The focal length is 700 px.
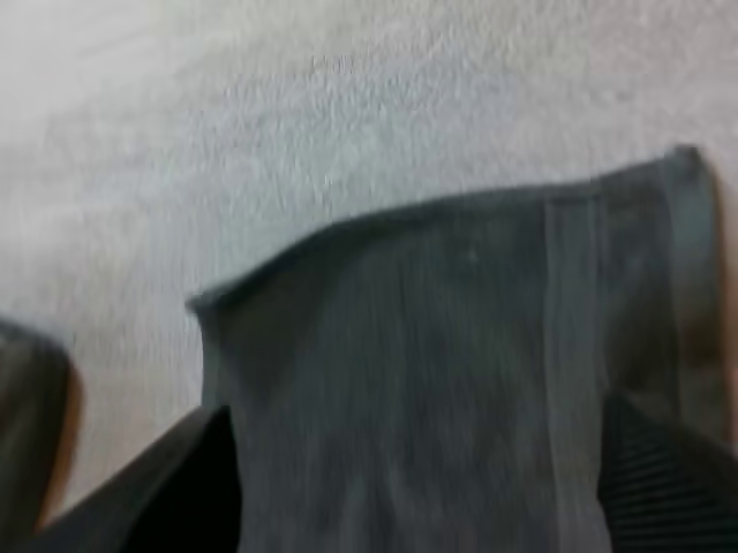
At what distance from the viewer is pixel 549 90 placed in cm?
33.6

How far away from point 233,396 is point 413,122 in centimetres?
18.2

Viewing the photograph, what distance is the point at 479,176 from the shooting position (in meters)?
0.35

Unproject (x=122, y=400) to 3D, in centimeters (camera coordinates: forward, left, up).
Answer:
(44.2, 15.9, -7.1)

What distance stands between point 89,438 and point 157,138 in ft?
0.67

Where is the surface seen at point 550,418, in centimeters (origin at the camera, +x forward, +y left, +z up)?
(31.3, -7.7, -5.8)

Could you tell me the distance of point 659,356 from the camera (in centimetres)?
29.1

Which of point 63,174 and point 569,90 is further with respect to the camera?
point 63,174

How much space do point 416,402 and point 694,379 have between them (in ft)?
0.41

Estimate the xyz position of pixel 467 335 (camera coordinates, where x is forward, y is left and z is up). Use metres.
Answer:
(0.339, -0.044, -0.023)

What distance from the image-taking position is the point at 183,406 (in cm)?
41.4

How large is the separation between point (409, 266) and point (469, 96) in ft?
0.30

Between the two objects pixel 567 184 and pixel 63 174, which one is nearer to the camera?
pixel 567 184

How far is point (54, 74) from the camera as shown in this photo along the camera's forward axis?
0.59m

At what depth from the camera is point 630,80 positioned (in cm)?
31.7

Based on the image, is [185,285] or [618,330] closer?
[618,330]

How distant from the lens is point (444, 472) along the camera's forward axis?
0.33 metres

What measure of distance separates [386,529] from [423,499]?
25mm

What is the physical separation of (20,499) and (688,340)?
0.41 metres

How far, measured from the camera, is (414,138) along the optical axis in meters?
0.37

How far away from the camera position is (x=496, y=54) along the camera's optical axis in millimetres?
356
